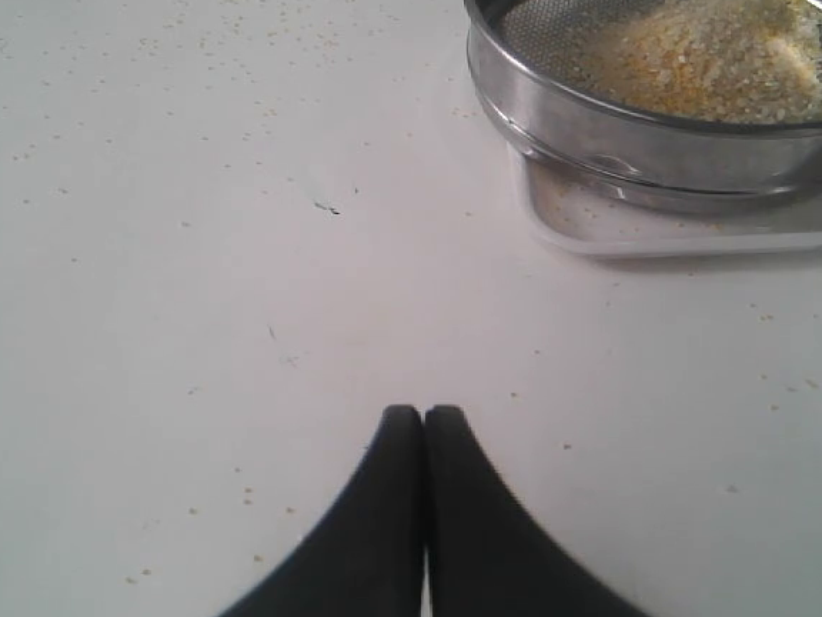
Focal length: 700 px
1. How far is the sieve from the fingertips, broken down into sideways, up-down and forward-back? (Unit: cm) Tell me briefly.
To get to the sieve: 6.6cm right, 7.0cm up and 30.9cm forward.
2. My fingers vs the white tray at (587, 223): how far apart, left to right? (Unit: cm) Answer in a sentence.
My estimate is 7.4cm right.
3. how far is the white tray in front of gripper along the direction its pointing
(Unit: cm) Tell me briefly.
Around 19.2cm to go.
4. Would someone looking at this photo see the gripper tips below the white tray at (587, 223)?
Yes.
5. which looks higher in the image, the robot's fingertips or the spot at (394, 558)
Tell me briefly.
In the image, the robot's fingertips appear higher than the spot at (394, 558).
